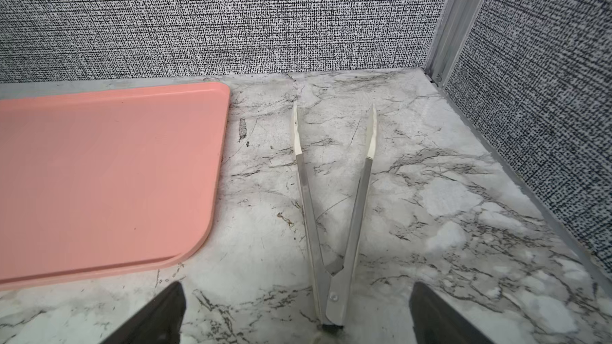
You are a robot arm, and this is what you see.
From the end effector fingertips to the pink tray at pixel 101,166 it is 270 millimeters.
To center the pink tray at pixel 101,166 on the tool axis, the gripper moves 213 millimeters left and 25 millimeters down.
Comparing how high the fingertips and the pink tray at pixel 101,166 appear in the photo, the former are lower.
